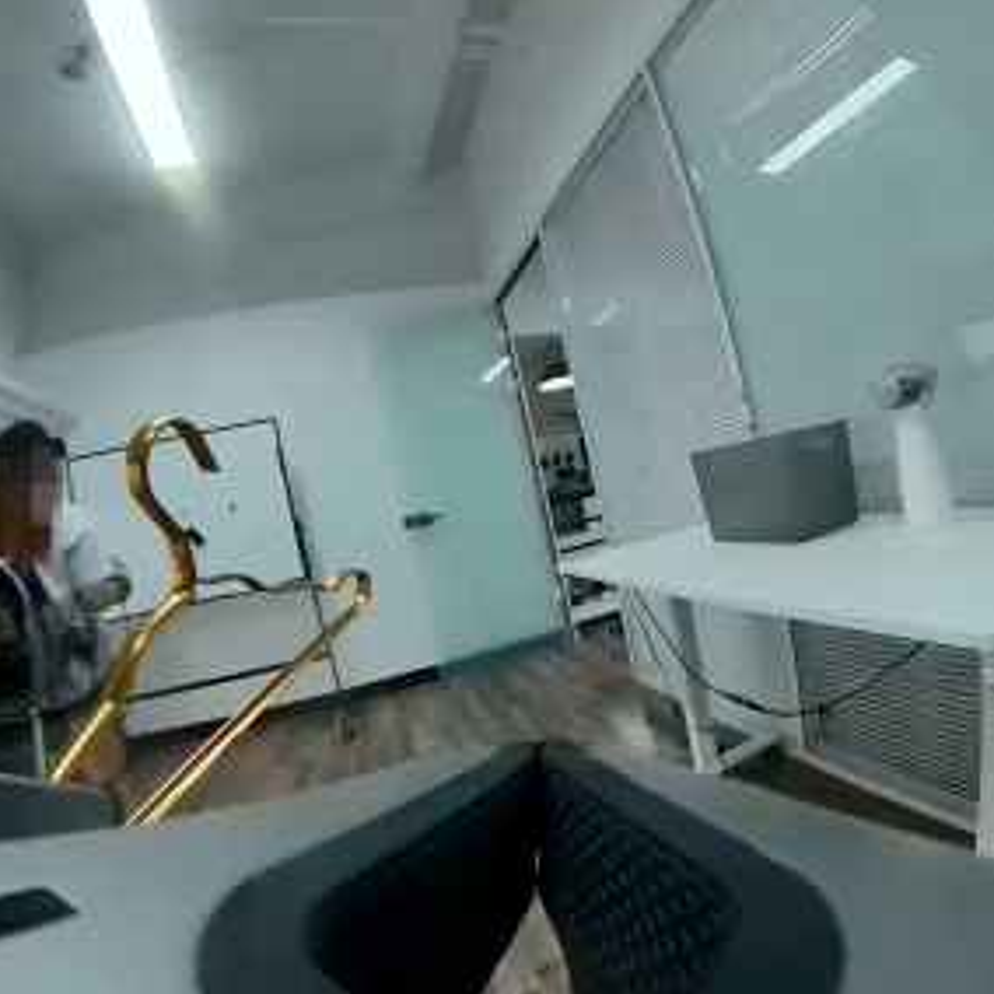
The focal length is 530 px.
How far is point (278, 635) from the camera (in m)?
2.765
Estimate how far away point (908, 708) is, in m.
1.171
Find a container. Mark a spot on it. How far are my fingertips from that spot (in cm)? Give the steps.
Where the fingertips would meet: at (518, 718), depth ≈ 10.7 cm
Container: at (775, 484), depth ≈ 109.6 cm
Ahead = object depth − fingertip depth = 109.6 − 10.7 = 98.9 cm
Right of the fingertips ≈ 49.3 cm
Down from the fingertips ≈ -2.2 cm
Total distance = √(ahead² + right² + down²) = √(98.9² + 49.3² + (-2.2)²) = 110.5 cm
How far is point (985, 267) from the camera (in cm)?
84.0
